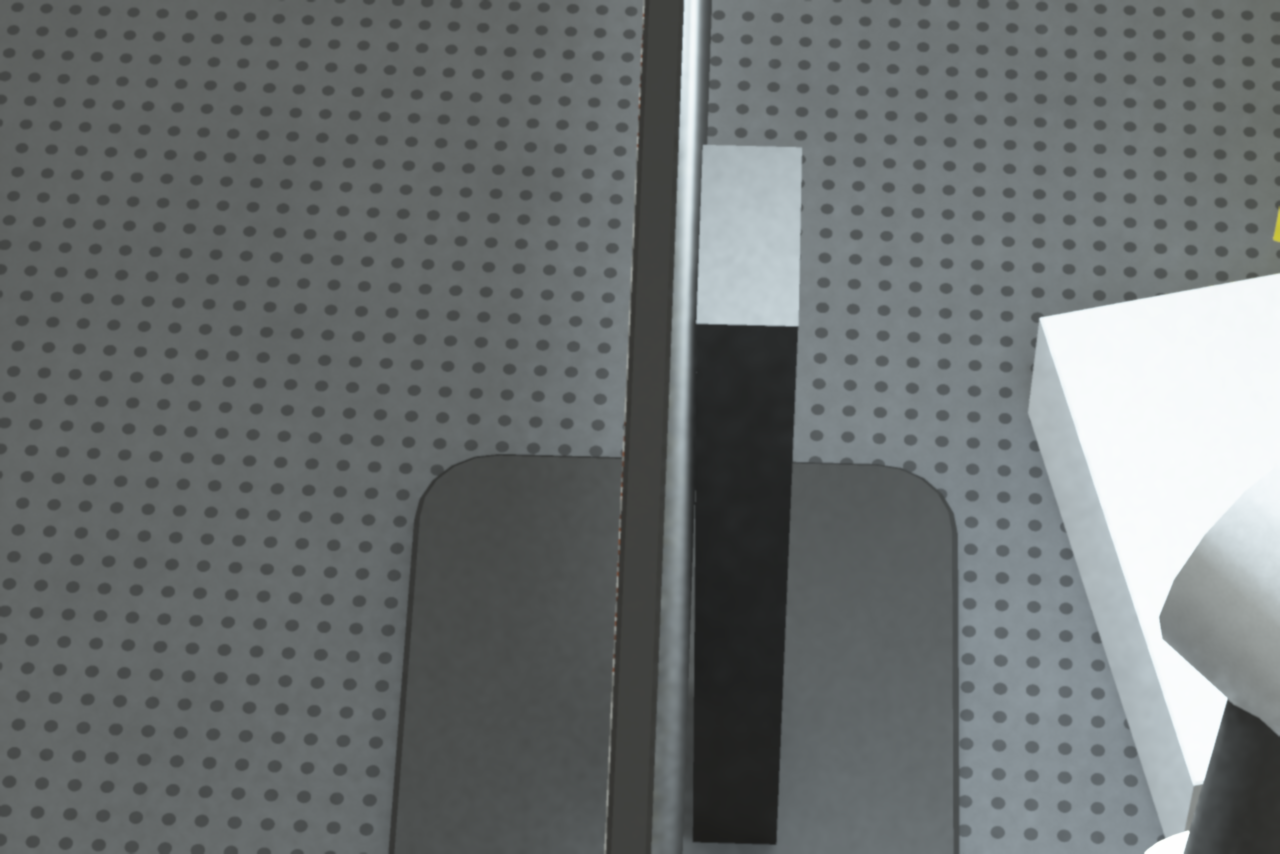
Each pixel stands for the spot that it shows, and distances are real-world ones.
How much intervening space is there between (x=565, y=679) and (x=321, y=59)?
26.3 cm

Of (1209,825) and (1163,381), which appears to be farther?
(1163,381)

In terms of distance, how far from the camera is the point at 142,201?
1.43 metres

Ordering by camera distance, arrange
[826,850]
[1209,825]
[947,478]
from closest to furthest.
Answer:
[1209,825] → [826,850] → [947,478]

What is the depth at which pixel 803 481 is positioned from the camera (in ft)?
4.46

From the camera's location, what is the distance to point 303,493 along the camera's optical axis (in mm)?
1369

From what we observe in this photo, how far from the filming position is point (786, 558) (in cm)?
115.3

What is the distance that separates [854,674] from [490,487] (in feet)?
0.43

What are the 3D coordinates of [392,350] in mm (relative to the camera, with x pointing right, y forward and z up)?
(-80, 1400, 25)

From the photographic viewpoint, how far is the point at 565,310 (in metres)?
1.41

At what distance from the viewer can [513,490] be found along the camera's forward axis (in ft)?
4.45

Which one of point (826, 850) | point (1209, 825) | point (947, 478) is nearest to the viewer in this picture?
point (1209, 825)

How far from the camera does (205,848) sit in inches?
51.17

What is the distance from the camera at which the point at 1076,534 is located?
4.412ft

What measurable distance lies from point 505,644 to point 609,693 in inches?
1.43

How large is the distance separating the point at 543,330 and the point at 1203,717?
0.881 feet

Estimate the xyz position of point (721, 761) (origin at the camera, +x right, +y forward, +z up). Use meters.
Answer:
(0.023, 1.247, -0.096)

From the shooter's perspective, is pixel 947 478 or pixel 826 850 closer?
pixel 826 850

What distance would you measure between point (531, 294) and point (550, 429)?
5.3 centimetres

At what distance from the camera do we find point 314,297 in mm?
1411

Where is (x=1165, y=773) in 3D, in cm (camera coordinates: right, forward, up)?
(15.6, 128.2, -10.3)

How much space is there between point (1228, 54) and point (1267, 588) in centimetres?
56.1
